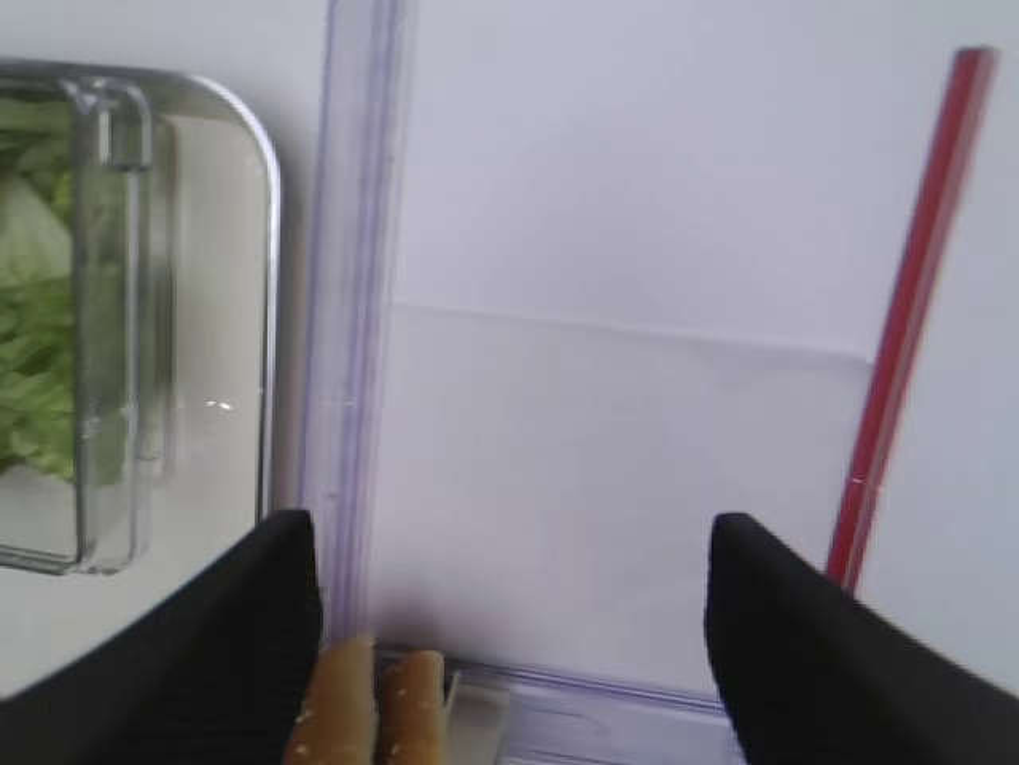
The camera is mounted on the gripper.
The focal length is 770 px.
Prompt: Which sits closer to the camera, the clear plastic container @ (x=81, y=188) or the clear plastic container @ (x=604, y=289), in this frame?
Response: The clear plastic container @ (x=81, y=188)

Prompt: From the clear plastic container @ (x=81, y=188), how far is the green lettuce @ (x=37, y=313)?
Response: Approximately 3.9cm

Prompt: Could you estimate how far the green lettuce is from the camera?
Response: Approximately 21.2cm

